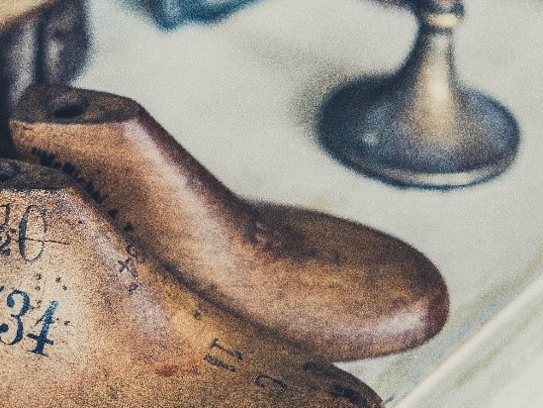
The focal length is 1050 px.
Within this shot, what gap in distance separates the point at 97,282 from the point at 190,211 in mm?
83

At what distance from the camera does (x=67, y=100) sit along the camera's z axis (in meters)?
0.48

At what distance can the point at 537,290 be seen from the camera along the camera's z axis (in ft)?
1.88

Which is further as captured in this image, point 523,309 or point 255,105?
point 255,105

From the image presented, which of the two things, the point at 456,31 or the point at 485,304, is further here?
the point at 456,31

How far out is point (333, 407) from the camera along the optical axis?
1.41 feet

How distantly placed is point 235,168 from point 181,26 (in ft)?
0.60

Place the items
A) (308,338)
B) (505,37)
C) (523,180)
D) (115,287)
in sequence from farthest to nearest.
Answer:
(505,37) > (523,180) > (308,338) > (115,287)

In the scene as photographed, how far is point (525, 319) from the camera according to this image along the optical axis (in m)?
0.56

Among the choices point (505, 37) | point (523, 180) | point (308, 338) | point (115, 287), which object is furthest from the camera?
point (505, 37)

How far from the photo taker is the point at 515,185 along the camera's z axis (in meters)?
0.65

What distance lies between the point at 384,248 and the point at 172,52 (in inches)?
11.0

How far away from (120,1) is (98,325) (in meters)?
0.43

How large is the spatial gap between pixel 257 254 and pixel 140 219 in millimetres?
61

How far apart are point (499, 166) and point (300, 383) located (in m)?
0.27

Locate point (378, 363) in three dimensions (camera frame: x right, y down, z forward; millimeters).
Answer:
(52, 78, 514)

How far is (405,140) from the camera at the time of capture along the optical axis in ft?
2.15

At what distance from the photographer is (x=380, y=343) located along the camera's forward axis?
0.51 meters

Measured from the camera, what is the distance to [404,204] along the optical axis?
0.63 metres

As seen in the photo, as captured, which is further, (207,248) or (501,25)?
(501,25)

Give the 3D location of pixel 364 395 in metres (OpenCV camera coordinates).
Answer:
(0.04, 0.08, 0.44)

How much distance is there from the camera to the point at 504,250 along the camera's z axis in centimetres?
60

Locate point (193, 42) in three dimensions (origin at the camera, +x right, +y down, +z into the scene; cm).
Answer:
(-6, -12, 77)
